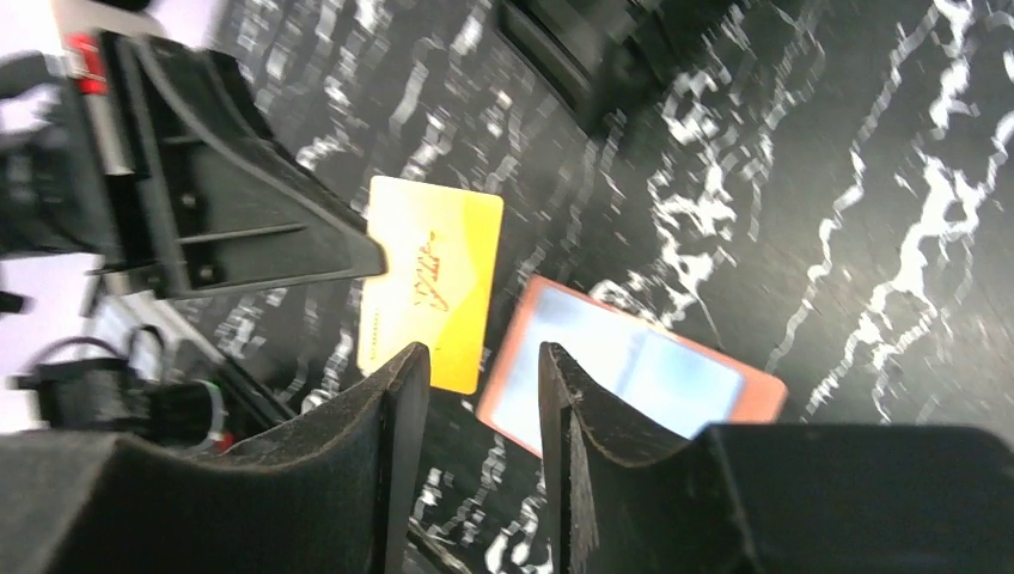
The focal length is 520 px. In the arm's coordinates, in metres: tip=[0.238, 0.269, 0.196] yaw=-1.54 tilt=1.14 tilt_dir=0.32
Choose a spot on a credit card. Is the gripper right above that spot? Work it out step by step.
Credit card: at (434, 224)
Where the gripper would land: (650, 369)
Offset right in the image: about -0.039 m
Offset up in the image: about 0.052 m
Image right, in the arm's axes = (cos(yaw), sin(yaw)) = (cos(-1.54), sin(-1.54)) = (0.031, -1.000)
Image up, in the arm's axes = (-sin(yaw), cos(yaw)) = (1.000, 0.031)
Move = offset right * image right + offset up * image up = -0.039 * (0.031, -1.000) + 0.052 * (1.000, 0.031) = (0.051, 0.041) m
Goal = tip + move = (0.238, 0.269) + (0.051, 0.041) = (0.289, 0.310) m
Distance to move = sqrt(0.051^2 + 0.041^2) = 0.065 m
Lined up (within 0.02 m)? 0.065 >= 0.02, so no
